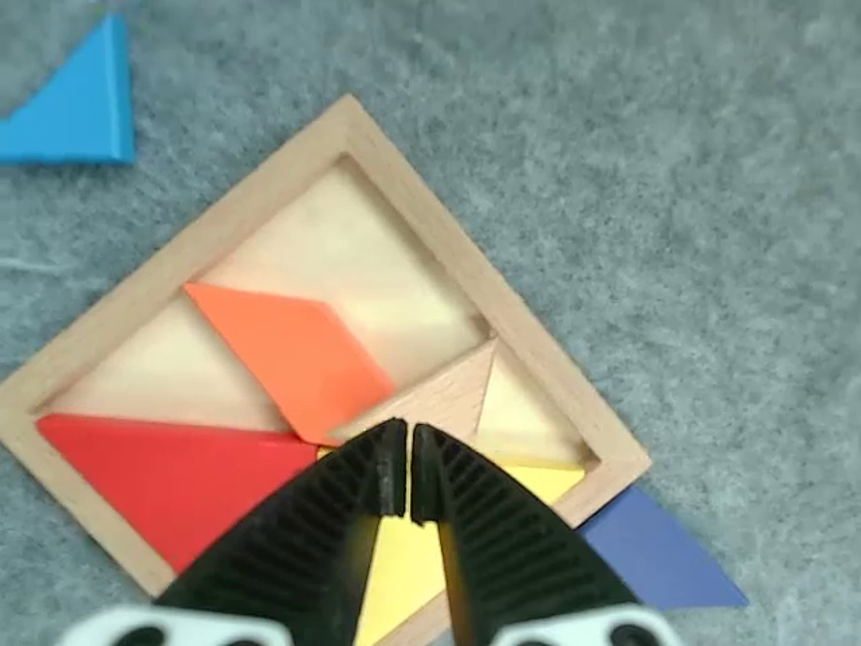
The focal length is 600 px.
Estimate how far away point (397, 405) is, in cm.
15.6
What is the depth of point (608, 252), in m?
0.161
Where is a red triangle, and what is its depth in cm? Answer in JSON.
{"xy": [180, 481], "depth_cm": 15.3}
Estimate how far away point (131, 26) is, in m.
0.150
